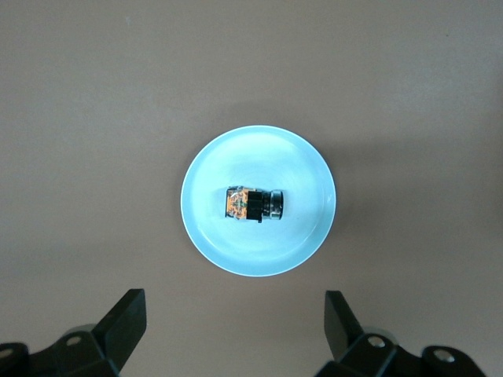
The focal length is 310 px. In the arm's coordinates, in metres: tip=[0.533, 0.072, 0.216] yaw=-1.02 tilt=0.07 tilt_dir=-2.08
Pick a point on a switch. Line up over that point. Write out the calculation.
Switch: at (253, 204)
Going straight down, the gripper lands at: (239, 220)
Gap right in the picture ~ 0.017 m
Gap up in the picture ~ 0.019 m
Picture right, in the arm's axes = (cos(yaw), sin(yaw)) = (cos(-1.02), sin(-1.02)) = (0.523, -0.852)
Picture up, in the arm's axes = (-sin(yaw), cos(yaw)) = (0.852, 0.523)
Move = gap right * picture right + gap up * picture up = 0.017 * (0.523, -0.852) + 0.019 * (0.852, 0.523) = (0.025, -0.005) m
Target = tip + move = (0.533, 0.072) + (0.025, -0.005) = (0.558, 0.067) m
Distance to move = sqrt(0.025**2 + (-0.005)**2) = 0.025 m
Lined up before moving (within 0.02 m)? 0.025 >= 0.02, so no
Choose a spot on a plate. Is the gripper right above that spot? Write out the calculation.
Plate: at (302, 162)
Going straight down, the gripper lands at: (239, 220)
Gap right in the picture ~ 0.078 m
Gap up in the picture ~ 0.065 m
Picture right, in the arm's axes = (cos(yaw), sin(yaw)) = (cos(-1.02), sin(-1.02)) = (0.523, -0.852)
Picture up, in the arm's axes = (-sin(yaw), cos(yaw)) = (0.852, 0.523)
Move = gap right * picture right + gap up * picture up = 0.078 * (0.523, -0.852) + 0.065 * (0.852, 0.523) = (0.096, -0.032) m
Target = tip + move = (0.533, 0.072) + (0.096, -0.032) = (0.629, 0.040) m
Distance to move = sqrt(0.096**2 + (-0.032)**2) = 0.101 m
Lined up (within 0.02 m)? 0.101 >= 0.02, so no
